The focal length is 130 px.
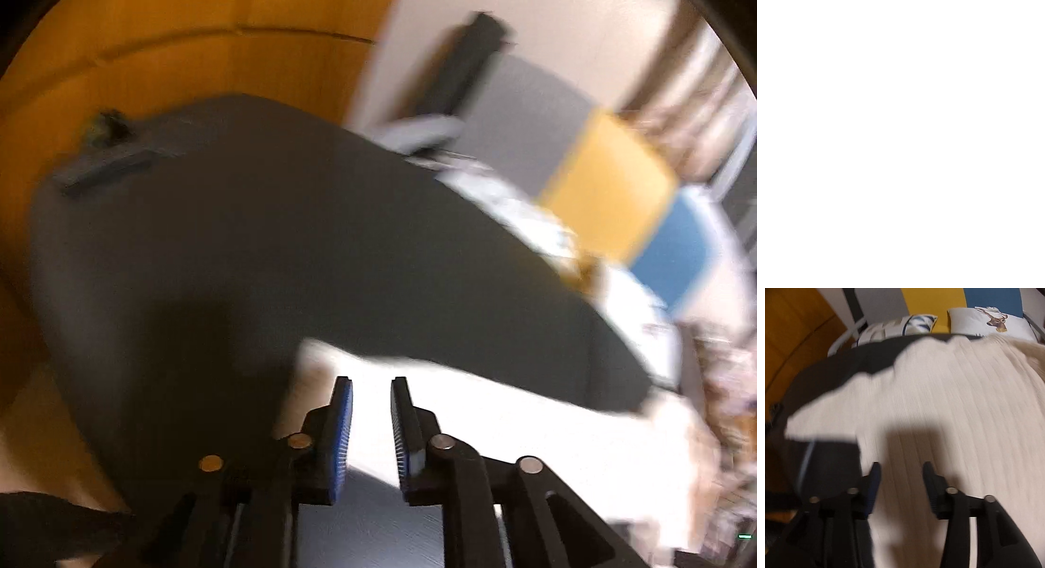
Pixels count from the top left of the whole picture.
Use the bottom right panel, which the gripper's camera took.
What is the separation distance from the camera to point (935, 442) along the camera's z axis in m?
0.167

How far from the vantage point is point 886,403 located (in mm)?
220

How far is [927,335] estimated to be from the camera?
307 mm

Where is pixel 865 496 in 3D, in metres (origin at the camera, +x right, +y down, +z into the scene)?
(-0.025, 0.043, 0.072)

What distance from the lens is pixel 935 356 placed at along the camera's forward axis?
23.5 cm

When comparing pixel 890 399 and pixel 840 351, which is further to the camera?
pixel 840 351

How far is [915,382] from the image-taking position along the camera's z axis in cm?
22.1

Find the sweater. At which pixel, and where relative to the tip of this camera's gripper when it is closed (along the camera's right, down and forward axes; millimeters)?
(978, 417), offset (104, -55, 34)

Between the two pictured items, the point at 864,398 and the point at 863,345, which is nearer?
the point at 864,398

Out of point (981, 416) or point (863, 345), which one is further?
point (863, 345)

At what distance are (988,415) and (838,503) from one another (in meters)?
0.194

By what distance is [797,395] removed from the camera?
501 millimetres

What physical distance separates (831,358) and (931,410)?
56.4 centimetres

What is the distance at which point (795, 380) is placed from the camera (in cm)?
66.3

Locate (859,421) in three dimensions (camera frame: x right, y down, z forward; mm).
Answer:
(-78, -11, 220)

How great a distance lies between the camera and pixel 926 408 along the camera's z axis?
0.193 m

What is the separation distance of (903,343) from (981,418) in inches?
12.01

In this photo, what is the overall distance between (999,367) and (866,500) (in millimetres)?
274
